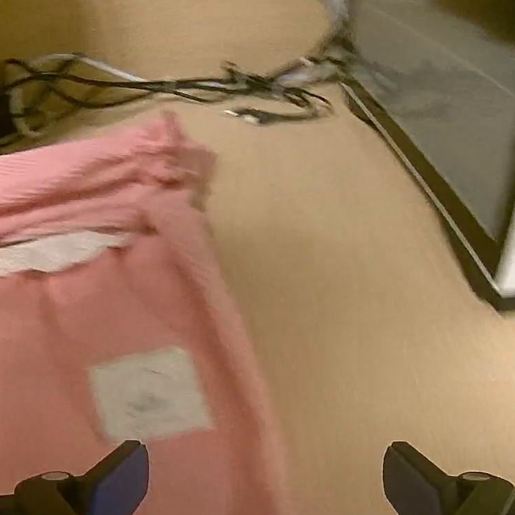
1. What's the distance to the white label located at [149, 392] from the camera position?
25 cm
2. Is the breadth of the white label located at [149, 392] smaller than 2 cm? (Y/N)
N
